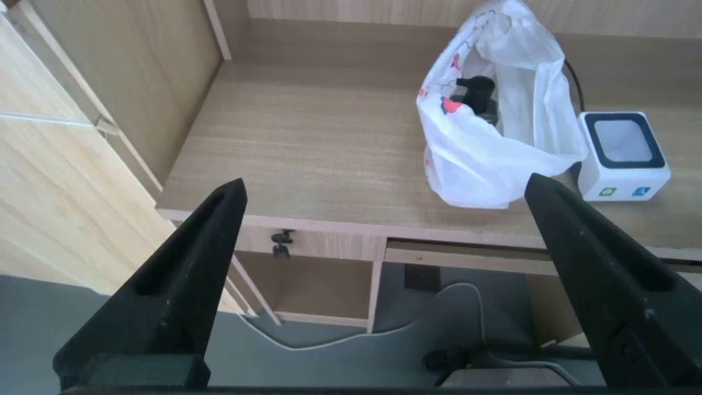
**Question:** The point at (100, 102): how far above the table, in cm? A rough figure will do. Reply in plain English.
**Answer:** Its height is 13 centimetres.

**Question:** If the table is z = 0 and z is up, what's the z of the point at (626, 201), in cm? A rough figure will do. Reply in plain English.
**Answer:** Its height is 0 centimetres.

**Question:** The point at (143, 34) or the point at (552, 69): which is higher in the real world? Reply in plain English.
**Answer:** It's the point at (143, 34).

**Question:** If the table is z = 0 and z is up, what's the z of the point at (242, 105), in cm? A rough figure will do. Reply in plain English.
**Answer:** Its height is 0 centimetres.

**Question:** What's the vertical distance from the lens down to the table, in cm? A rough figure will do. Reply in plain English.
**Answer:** It's 41 centimetres up.

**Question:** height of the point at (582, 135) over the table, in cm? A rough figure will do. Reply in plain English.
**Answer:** Its height is 7 centimetres.

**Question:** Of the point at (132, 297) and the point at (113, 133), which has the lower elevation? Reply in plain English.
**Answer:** It's the point at (113, 133).

